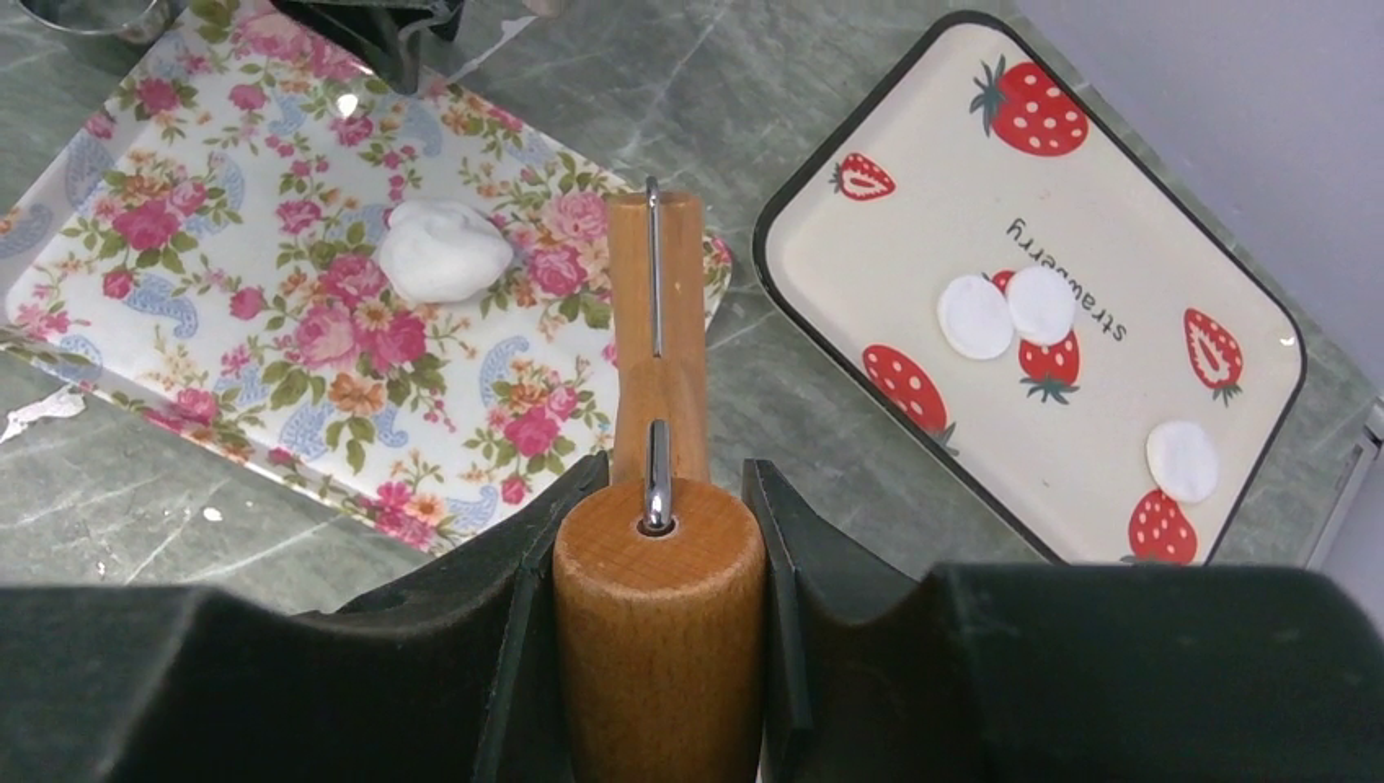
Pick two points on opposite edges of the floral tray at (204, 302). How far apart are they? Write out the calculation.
Real span: about 20.2 cm
Opposite edges: (243, 461), (414, 100)
Span in the image = sqrt((414 - 243)^2 + (461 - 100)^2) = 399 px
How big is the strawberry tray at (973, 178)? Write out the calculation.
Real span: about 36.1 cm
Opposite edges: (846, 121), (1241, 499)
Span in the image = sqrt((1241 - 846)^2 + (499 - 121)^2) = 547 px
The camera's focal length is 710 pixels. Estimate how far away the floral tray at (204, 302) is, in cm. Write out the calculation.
Distance = focal length * real span / span in the image = 710 * 20.2 / 399 = 35.9 cm
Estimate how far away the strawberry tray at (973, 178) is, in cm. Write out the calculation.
Distance = focal length * real span / span in the image = 710 * 36.1 / 547 = 46.9 cm
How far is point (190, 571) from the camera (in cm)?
31.4
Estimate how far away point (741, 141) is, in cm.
42.3
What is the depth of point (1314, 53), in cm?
40.9
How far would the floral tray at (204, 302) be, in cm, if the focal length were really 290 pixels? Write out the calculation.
Distance = focal length * real span / span in the image = 290 * 20.2 / 399 = 14.7 cm
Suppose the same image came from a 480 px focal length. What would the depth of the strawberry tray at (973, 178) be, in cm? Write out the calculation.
Distance = focal length * real span / span in the image = 480 * 36.1 / 547 = 31.7 cm
